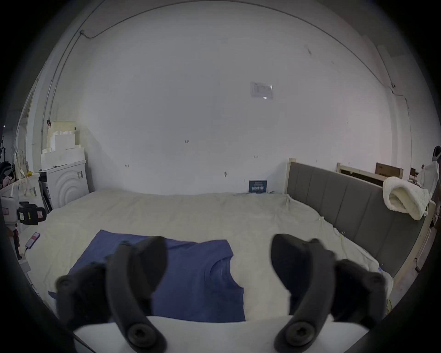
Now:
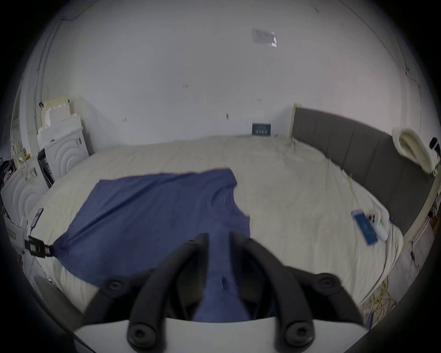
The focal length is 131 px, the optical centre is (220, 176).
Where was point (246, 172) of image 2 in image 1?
[242, 240]
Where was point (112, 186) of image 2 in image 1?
[113, 240]
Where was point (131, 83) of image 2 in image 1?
[135, 130]
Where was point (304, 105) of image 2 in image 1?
[298, 161]
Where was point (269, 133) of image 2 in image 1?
[265, 190]
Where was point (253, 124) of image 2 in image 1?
[250, 181]
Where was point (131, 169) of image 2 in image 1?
[131, 224]
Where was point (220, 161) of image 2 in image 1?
[217, 226]
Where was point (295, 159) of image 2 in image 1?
[289, 221]
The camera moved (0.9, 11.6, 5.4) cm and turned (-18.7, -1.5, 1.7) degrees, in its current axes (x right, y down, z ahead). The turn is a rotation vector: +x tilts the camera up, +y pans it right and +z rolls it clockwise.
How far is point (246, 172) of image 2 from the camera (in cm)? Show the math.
Same point in image 1: (242, 240)
Lens distortion: too large to triangulate
Estimated depth: about 54.1 cm
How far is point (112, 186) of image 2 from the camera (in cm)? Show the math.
Same point in image 1: (113, 240)
Lens distortion: too large to triangulate
Estimated depth: about 46.1 cm
